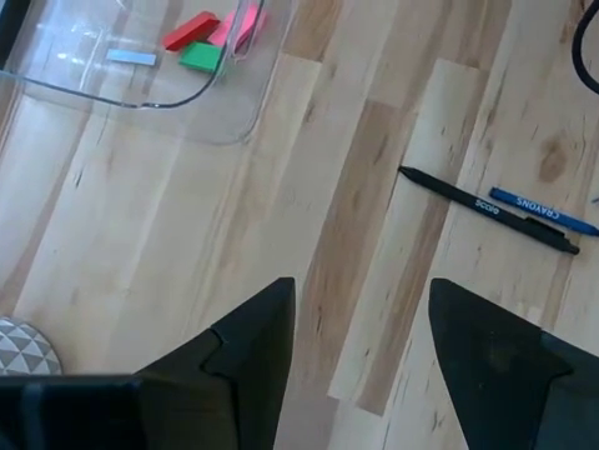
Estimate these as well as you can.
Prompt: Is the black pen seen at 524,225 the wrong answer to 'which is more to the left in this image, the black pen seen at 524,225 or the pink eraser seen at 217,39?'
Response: yes

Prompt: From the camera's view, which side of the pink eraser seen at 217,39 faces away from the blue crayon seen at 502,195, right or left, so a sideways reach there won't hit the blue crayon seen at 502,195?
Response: left

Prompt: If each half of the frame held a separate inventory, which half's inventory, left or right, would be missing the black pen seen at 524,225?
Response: left

